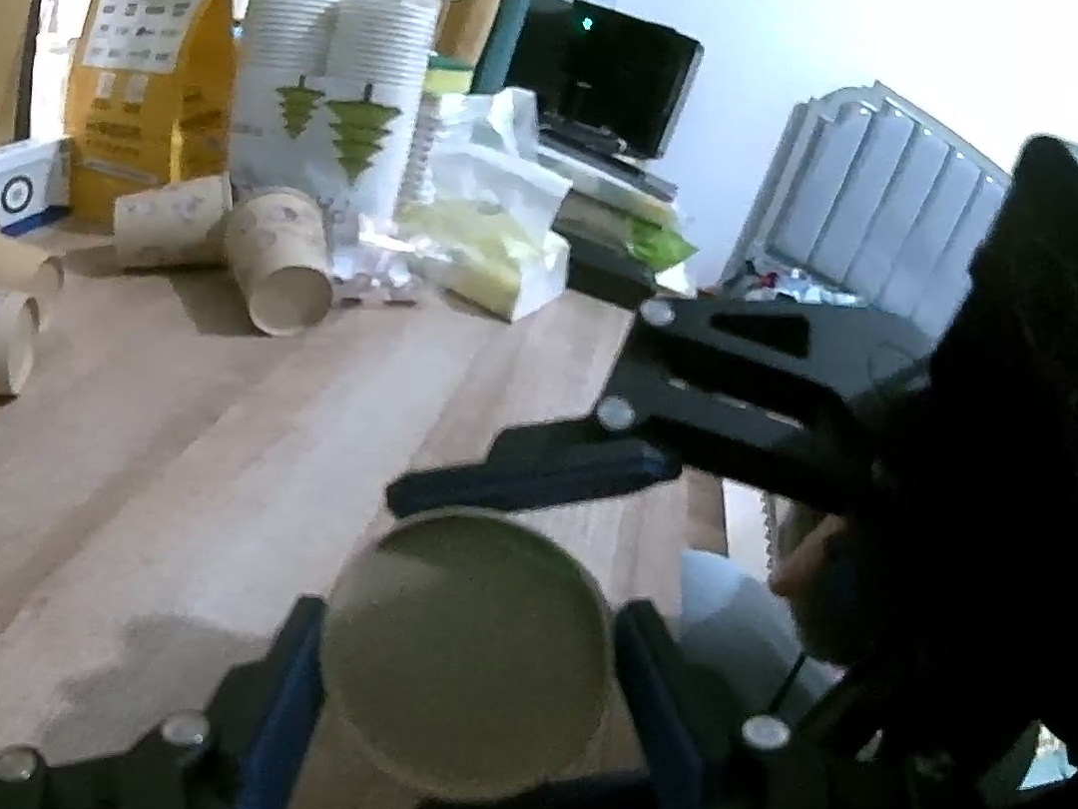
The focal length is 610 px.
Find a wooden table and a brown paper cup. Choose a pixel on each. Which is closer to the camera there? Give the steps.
Wooden table: at (76, 535), depth ≈ 20.9 cm
Brown paper cup: at (470, 655), depth ≈ 10.2 cm
Compare the depths: 10.2 < 20.9
Answer: brown paper cup
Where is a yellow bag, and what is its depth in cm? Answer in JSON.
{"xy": [156, 76], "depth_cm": 33.6}
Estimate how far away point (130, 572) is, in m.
0.207
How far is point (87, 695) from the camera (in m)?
0.164
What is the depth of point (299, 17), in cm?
32.6
